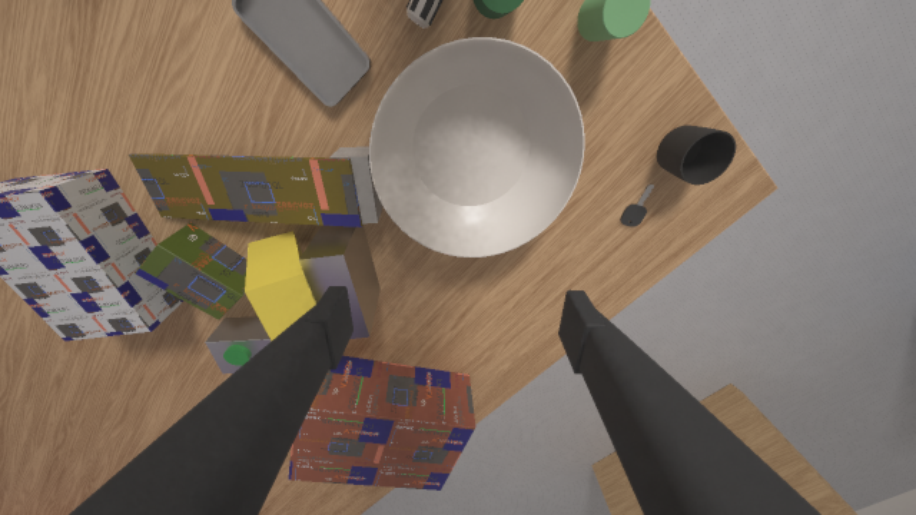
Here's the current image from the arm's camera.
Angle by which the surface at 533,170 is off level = 36 deg
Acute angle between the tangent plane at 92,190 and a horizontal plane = 90 deg
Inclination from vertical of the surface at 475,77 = 56 deg
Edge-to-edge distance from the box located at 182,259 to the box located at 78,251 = 0.9 cm
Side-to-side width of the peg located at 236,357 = 2.9 cm
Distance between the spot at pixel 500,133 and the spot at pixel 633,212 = 19.4 cm
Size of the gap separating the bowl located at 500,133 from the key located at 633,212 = 11.7 cm
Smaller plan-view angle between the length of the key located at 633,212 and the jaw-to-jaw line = 75 deg
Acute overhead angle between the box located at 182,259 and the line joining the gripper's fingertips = 48 deg
